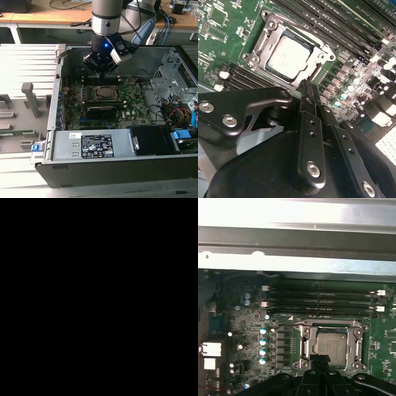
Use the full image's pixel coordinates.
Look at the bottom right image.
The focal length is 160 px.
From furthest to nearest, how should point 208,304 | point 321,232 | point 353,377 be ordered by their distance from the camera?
point 208,304 → point 353,377 → point 321,232

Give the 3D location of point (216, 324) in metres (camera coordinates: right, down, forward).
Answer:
(-0.110, 0.037, 0.230)

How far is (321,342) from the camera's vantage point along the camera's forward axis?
219 millimetres

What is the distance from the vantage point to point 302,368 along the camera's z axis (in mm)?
225

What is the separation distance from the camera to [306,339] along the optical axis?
224mm

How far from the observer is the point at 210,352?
0.678ft

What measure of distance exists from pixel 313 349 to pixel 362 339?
6.9cm

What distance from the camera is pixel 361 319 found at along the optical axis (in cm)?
22.2

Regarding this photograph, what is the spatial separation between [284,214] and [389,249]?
21.5 cm

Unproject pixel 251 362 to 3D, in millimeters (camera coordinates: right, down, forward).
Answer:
(-65, 93, 235)

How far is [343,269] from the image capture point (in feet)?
0.242

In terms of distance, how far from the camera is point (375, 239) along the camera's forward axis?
72 mm

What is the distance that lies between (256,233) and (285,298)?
155 mm

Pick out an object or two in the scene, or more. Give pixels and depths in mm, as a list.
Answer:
- cpu (331, 345): 217 mm
- case wall (301, 239): 74 mm

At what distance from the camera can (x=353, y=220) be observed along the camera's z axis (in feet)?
0.794

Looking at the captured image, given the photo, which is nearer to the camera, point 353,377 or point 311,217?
point 353,377

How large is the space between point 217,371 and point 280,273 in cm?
15.4

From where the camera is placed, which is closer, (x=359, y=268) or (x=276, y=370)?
(x=359, y=268)
